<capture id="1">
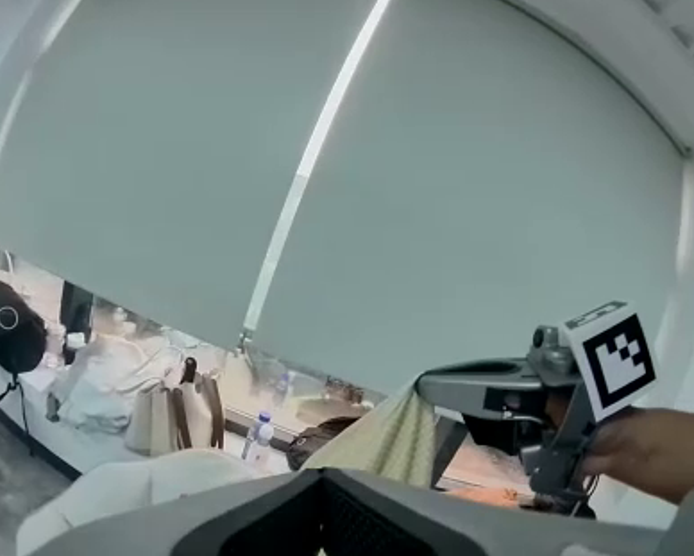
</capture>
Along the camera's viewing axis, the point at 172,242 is 0.815 meters out.
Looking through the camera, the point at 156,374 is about 0.713 meters away.
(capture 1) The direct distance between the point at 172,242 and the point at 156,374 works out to 0.444 meters.
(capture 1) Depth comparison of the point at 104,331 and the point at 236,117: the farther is the point at 104,331.
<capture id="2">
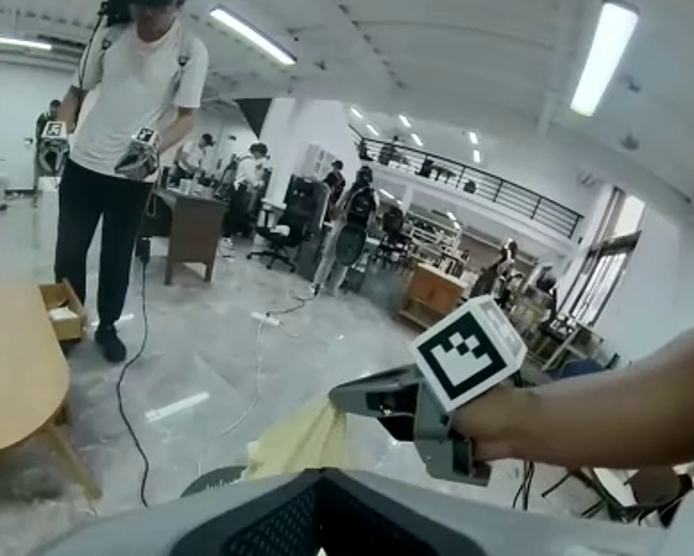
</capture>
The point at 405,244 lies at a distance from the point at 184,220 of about 3.837 meters.
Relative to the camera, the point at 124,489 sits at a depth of 0.540 meters.
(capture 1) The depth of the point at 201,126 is 0.834 meters.
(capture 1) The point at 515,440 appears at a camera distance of 0.195 meters.
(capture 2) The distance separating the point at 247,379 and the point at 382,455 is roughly 0.821 meters.
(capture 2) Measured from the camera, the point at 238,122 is 5.518 meters away.
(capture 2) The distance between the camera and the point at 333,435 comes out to 0.256 meters.
